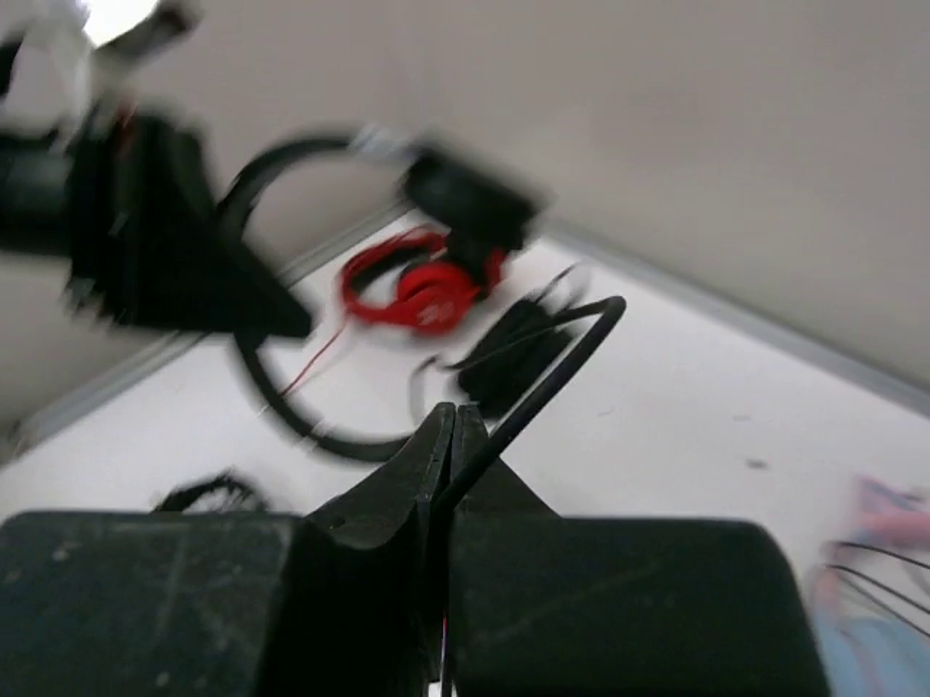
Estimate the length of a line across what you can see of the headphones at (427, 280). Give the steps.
Real size ~ 17.3 cm
Endpoints: (347, 263), (489, 294)
Size in pixels = sqrt((489 - 347)**2 + (294 - 263)**2) = 145 px
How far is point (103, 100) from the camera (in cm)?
23.7
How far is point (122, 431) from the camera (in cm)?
60.9
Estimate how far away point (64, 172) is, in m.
0.246
